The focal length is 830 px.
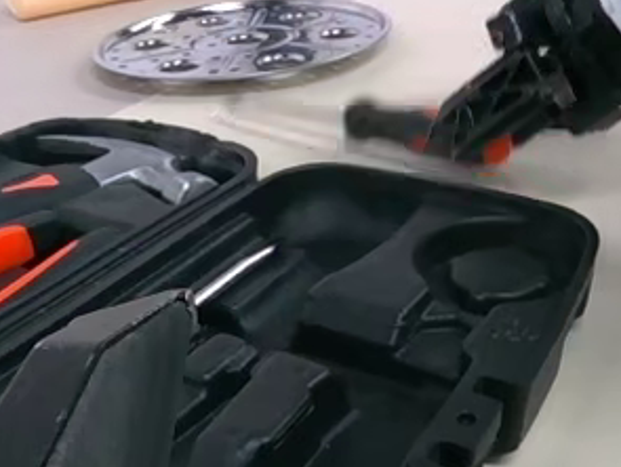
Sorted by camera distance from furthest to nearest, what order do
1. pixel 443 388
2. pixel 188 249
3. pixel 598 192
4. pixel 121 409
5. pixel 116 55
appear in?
pixel 116 55 → pixel 598 192 → pixel 188 249 → pixel 443 388 → pixel 121 409

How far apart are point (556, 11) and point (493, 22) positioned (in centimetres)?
3.0

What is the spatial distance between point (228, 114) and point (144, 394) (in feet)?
1.291

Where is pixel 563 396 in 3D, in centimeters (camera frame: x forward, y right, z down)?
(23.5, 7.4, 4.8)

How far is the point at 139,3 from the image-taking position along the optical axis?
75.2cm

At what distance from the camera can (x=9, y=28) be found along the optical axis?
27.74 inches

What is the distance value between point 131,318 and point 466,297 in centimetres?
18.1

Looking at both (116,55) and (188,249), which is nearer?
(188,249)

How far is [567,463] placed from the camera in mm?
212

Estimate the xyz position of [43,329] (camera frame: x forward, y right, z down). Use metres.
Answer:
(0.244, -0.075, 0.028)

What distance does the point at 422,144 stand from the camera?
0.382 metres

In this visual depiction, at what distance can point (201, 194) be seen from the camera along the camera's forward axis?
316mm

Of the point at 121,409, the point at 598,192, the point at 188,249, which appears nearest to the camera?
the point at 121,409

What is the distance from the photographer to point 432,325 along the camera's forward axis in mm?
246

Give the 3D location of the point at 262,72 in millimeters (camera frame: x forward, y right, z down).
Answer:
(518, -28, -98)

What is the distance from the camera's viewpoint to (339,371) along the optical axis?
0.798ft

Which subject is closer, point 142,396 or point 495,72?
point 142,396

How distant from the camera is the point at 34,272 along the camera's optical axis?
273mm

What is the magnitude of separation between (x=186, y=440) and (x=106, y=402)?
0.468 ft

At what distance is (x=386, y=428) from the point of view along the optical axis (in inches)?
8.53

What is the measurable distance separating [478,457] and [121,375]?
0.129 m

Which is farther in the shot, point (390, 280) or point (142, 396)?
point (390, 280)

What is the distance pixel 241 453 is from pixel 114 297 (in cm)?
8.2
